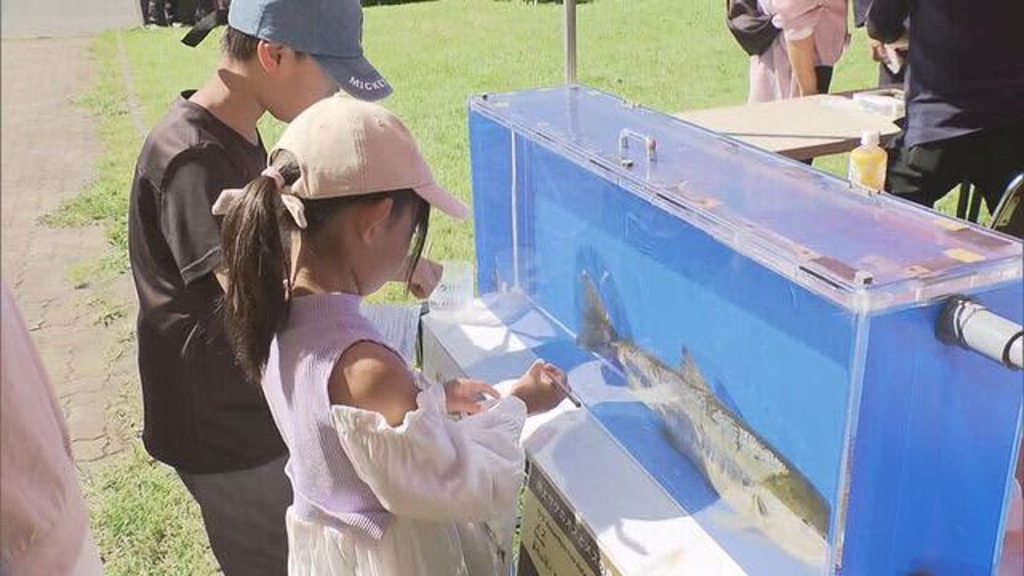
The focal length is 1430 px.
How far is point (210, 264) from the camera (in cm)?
202.2
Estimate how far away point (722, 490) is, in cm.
191.3
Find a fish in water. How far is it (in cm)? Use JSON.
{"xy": [716, 440], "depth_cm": 191.8}
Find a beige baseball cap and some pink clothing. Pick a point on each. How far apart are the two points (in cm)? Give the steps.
Beige baseball cap: at (359, 154), depth ≈ 177.7 cm
Pink clothing: at (314, 412), depth ≈ 179.2 cm
Gap in the image plane ≈ 32.7 cm
Depth gap = 179.2 − 177.7 = 1.5 cm
Straight-line distance = √(gap in the image plane² + depth gap²) = √(32.7² + 1.5²) = 32.7 cm
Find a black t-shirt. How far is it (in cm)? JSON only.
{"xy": [189, 298], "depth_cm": 215.8}
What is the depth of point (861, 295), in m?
1.56
